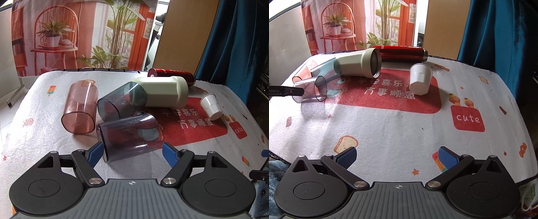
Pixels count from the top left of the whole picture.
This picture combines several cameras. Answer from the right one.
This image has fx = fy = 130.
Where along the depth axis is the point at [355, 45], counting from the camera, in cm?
91.2 cm.
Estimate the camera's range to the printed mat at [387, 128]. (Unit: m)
0.253 m.
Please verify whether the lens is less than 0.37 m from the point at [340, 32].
No.
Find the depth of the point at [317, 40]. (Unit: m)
0.920 m.
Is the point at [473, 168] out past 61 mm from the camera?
Yes.
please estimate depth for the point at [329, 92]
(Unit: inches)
12.4 in.
